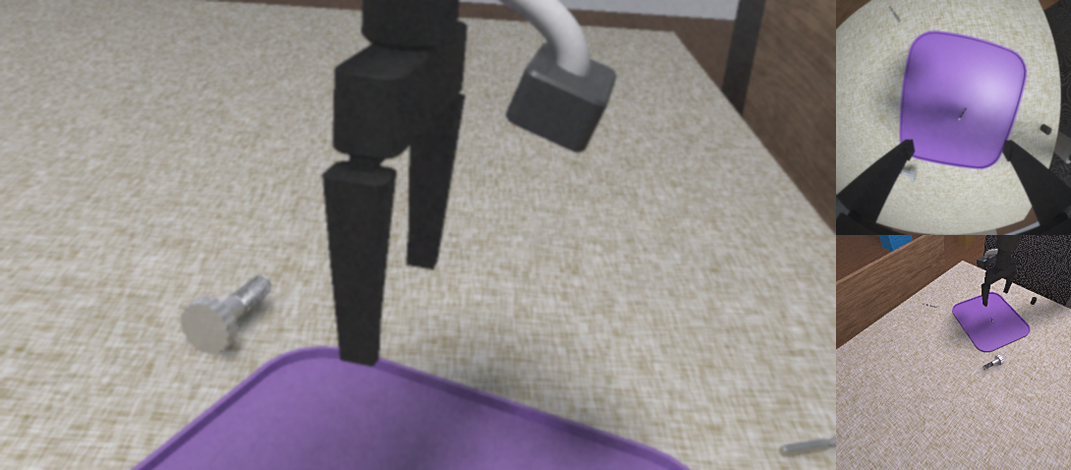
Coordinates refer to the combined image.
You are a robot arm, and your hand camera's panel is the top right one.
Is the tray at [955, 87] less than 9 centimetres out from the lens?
nope

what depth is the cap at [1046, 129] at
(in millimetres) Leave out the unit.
215

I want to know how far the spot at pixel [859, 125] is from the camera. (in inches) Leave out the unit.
9.7

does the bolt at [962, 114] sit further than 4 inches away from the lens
yep

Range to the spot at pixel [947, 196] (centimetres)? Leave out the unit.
31.7

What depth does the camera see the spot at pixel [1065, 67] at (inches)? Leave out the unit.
12.0

